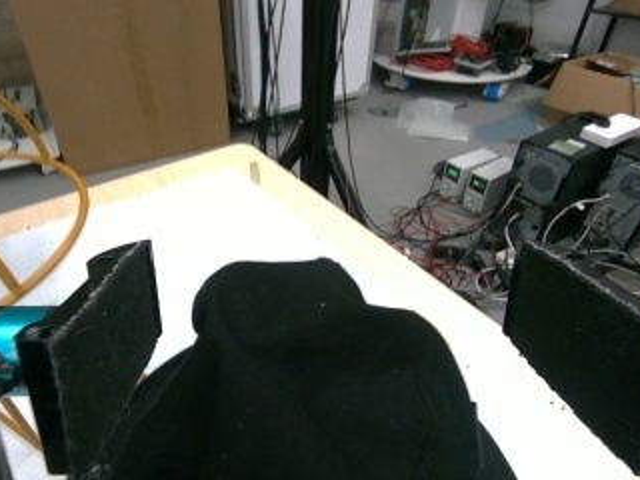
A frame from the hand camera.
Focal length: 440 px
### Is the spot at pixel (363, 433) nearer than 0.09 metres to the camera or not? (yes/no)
No.

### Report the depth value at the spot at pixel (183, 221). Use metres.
It's 0.490 metres away.

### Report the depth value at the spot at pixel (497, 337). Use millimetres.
Close to 385 millimetres.

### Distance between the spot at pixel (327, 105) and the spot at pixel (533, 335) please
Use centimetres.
Close to 138.7 centimetres.

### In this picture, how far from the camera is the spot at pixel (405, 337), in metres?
Its depth is about 0.205 metres.

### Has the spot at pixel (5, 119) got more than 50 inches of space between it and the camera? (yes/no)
Yes.

